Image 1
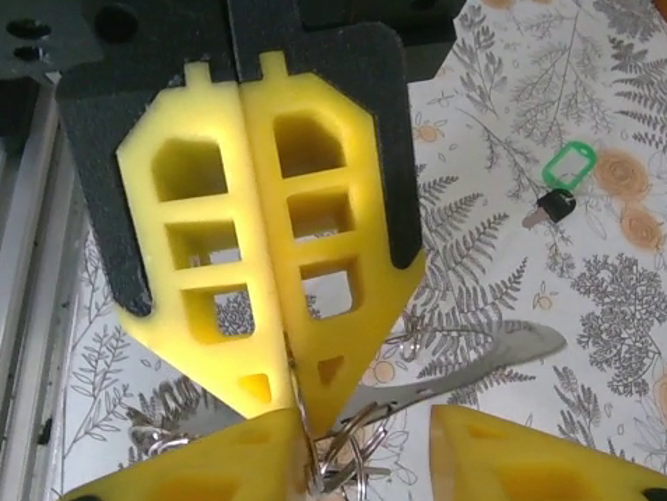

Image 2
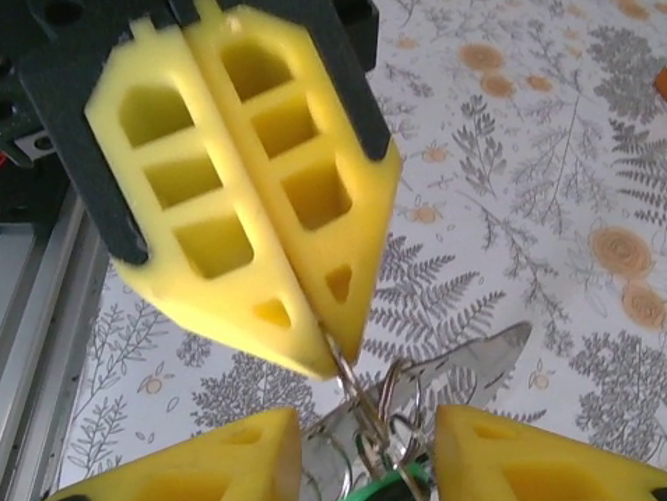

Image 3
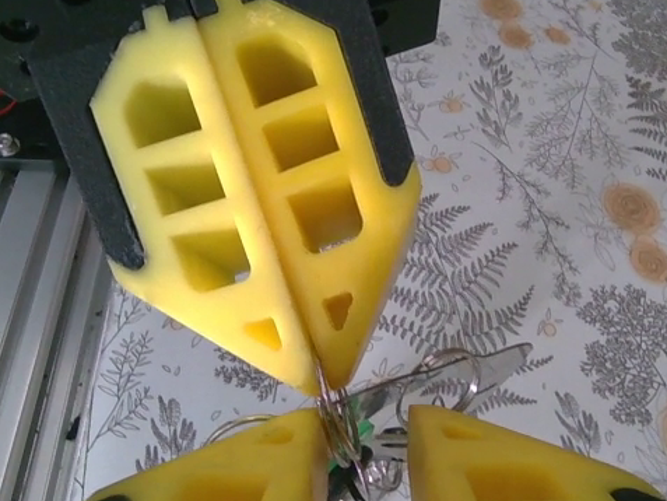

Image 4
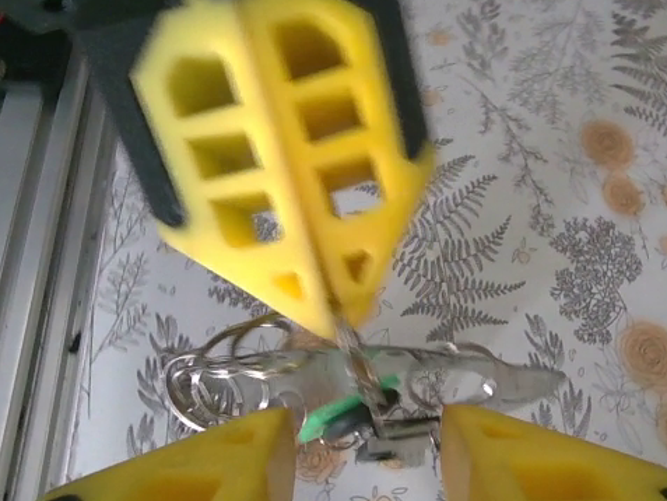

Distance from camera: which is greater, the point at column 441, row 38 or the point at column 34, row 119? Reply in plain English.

Between the point at column 441, row 38 and the point at column 34, row 119, the object deeper in the scene is the point at column 441, row 38.

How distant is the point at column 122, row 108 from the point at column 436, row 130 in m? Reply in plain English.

The 3D distance between the point at column 436, row 130 and the point at column 122, row 108 comes to 0.287 m.

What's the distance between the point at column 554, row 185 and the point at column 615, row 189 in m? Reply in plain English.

The segment joining the point at column 554, row 185 and the point at column 615, row 189 has a length of 0.044 m.

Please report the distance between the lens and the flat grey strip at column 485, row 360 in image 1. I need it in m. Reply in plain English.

The flat grey strip at column 485, row 360 in image 1 sits 0.276 m from the camera.

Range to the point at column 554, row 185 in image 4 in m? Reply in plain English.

From the lens, the point at column 554, row 185 in image 4 is about 0.347 m away.

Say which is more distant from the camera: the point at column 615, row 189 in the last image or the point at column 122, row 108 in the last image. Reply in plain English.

Comparing the point at column 122, row 108 in the last image and the point at column 615, row 189 in the last image, the more distant object is the point at column 615, row 189 in the last image.

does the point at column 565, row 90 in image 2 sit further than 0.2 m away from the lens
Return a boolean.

True

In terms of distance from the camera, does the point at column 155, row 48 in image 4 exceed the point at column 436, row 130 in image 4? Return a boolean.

False

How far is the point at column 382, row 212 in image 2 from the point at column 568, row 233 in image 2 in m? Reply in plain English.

The 3D distance between the point at column 382, row 212 in image 2 and the point at column 568, row 233 in image 2 comes to 0.297 m.

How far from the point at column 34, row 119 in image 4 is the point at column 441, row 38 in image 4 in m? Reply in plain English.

A string stretched from the point at column 441, row 38 in image 4 to the point at column 34, row 119 in image 4 would measure 0.274 m.

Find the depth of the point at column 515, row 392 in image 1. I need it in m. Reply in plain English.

The estimated depth of the point at column 515, row 392 in image 1 from the camera is 0.270 m.

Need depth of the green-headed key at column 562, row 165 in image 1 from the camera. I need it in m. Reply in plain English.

As far as I can tell, the green-headed key at column 562, row 165 in image 1 is 0.339 m from the camera.

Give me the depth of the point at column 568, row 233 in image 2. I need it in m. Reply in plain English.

The distance from the camera to the point at column 568, row 233 in image 2 is 0.354 m.

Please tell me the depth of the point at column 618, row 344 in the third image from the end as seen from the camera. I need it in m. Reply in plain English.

The camera's distance to the point at column 618, row 344 in the third image from the end comes out to 0.308 m.

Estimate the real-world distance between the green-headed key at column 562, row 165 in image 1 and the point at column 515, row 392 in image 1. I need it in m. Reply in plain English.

A straight line from the green-headed key at column 562, row 165 in image 1 to the point at column 515, row 392 in image 1 would be 0.153 m long.

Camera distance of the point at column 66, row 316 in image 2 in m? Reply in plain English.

The point at column 66, row 316 in image 2 is at a depth of 0.310 m.

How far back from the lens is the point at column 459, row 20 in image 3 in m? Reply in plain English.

The point at column 459, row 20 in image 3 has a depth from the camera of 0.439 m.

